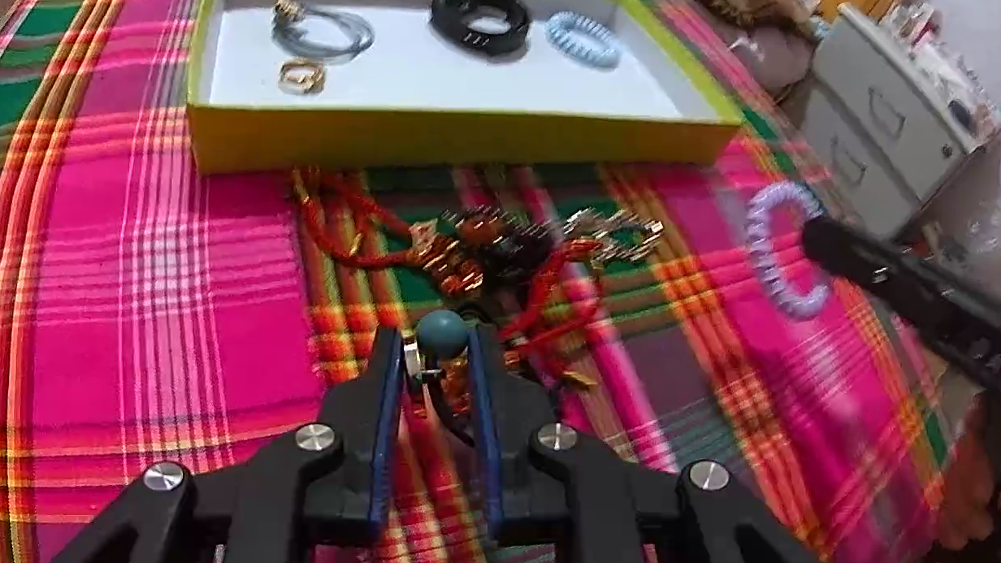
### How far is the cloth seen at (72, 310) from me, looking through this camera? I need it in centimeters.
13.1 centimeters

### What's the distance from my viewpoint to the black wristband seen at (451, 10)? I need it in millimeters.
283 millimeters

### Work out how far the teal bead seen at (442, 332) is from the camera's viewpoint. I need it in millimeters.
121 millimeters

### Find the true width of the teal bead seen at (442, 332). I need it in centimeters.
1.3 centimeters

